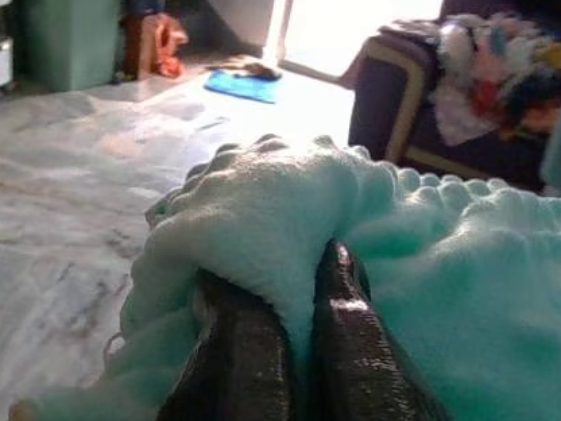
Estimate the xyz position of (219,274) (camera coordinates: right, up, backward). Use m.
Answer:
(-0.009, -0.010, -0.083)

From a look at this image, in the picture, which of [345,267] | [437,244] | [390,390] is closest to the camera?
[390,390]

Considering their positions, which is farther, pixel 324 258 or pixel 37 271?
pixel 37 271

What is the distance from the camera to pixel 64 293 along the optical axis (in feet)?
4.20

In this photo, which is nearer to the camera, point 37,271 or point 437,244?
point 437,244

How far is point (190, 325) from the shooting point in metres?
0.09

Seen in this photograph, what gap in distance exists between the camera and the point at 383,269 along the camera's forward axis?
0.376 ft

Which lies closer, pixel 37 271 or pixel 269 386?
pixel 269 386

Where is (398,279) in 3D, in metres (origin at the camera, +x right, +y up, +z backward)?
(0.024, -0.014, -0.112)

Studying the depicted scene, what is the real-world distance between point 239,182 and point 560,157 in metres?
1.23

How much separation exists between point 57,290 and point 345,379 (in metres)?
1.35

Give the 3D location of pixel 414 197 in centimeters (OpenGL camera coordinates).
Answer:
(3.5, 0.3, -14.9)

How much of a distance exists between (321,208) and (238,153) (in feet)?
0.11

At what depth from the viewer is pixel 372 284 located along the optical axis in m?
0.11

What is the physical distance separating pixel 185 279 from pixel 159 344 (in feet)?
0.04

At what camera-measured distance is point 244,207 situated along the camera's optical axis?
0.09 metres

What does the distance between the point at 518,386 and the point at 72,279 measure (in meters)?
1.36

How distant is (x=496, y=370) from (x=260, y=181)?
5.3 cm

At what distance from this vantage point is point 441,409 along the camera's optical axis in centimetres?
6.4

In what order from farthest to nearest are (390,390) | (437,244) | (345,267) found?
(437,244), (345,267), (390,390)

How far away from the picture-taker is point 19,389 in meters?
1.03

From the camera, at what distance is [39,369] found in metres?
1.08

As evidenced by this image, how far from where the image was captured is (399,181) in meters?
0.16
